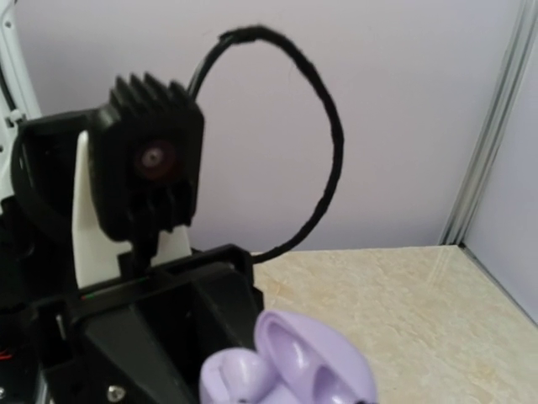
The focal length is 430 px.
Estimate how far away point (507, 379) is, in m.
0.515
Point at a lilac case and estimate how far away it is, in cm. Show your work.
Position in the image: (303, 362)
Edges: (209, 357), (363, 357)
Size in the image = 363 − 209 = 154 px
True size ≈ 4.3 cm
Depth = focal length × true size / size in the image = 430 × 4.3 / 154 = 12.0 cm
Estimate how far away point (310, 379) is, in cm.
10.9
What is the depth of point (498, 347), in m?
0.571
